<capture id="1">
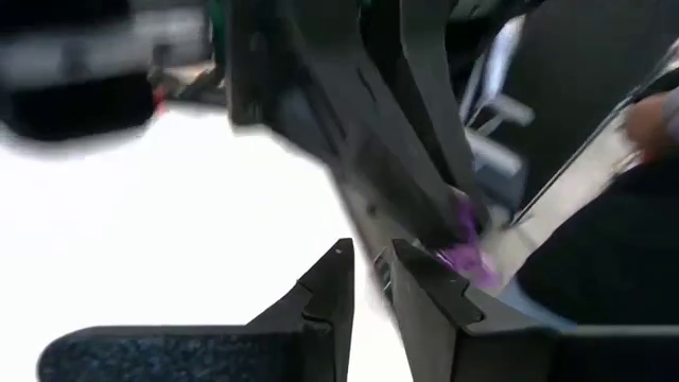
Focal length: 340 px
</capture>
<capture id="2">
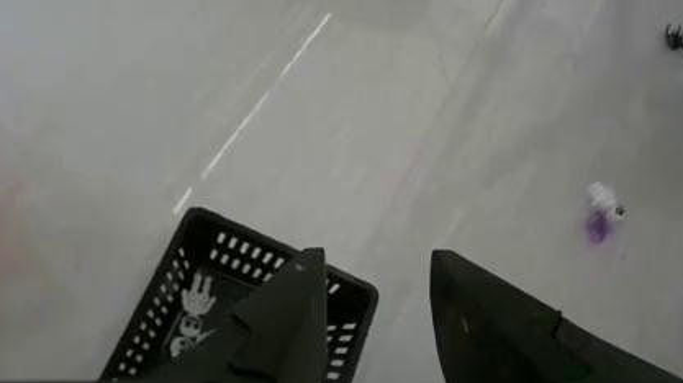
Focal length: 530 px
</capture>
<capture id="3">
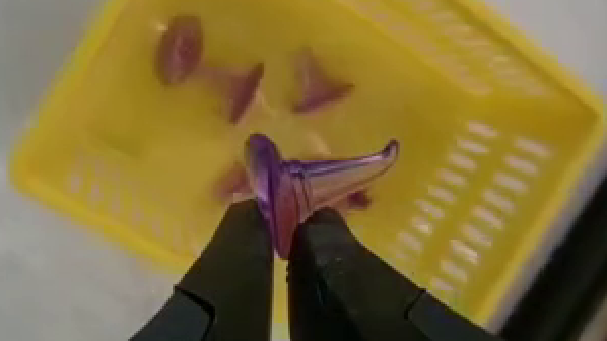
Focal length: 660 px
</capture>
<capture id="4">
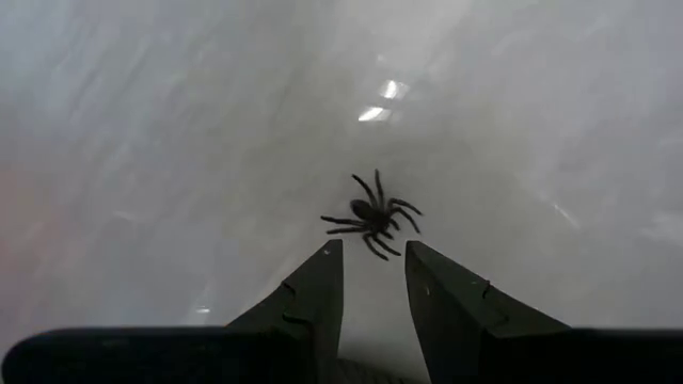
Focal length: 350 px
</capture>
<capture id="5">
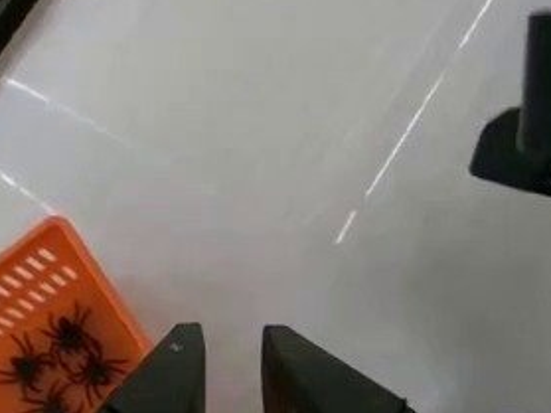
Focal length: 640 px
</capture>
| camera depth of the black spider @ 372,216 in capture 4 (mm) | 130 |
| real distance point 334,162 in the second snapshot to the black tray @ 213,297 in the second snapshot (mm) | 124 |
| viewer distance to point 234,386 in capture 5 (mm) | 308 |
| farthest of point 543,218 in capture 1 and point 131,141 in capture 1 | point 543,218 in capture 1 |
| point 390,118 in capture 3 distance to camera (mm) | 253 |
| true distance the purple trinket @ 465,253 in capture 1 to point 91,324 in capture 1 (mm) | 384 |
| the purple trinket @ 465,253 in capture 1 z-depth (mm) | 85 |
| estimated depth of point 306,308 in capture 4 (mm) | 64 |
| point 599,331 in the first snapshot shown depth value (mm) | 36 |
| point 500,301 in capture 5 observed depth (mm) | 312 |
